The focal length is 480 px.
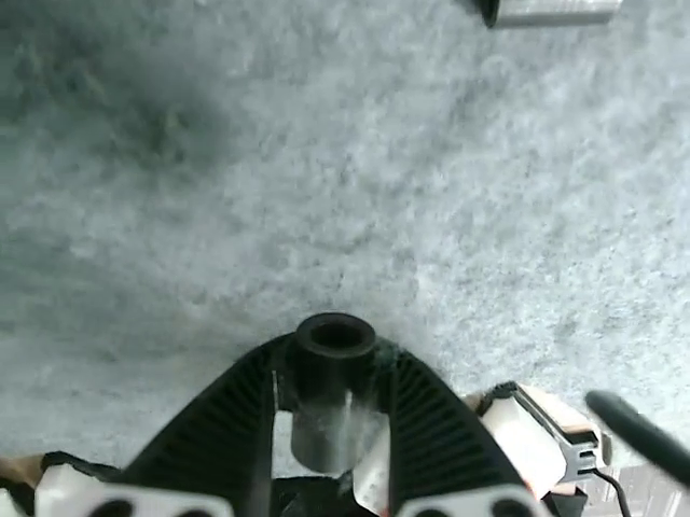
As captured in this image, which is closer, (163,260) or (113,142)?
(113,142)

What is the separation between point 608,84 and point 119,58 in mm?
154

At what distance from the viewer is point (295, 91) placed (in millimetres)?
155

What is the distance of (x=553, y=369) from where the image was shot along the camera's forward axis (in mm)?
231

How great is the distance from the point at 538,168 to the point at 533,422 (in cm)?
12.0

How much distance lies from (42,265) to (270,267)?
0.085 metres

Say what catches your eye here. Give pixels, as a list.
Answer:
- held sleeve (335, 337)

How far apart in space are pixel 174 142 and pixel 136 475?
4.49 inches

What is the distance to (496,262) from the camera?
0.643 feet

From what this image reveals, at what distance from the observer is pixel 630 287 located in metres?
0.206

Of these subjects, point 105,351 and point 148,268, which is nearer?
point 148,268

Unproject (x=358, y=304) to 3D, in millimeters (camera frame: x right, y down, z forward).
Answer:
(0, 19, 204)

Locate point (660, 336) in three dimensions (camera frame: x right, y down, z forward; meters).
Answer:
(0.138, 0.036, 0.223)

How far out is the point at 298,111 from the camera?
15.9 cm

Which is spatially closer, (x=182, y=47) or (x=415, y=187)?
(x=182, y=47)

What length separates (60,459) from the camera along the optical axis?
9.60 inches

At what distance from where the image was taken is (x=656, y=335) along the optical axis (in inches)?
8.75

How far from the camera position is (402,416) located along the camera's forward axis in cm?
9.9
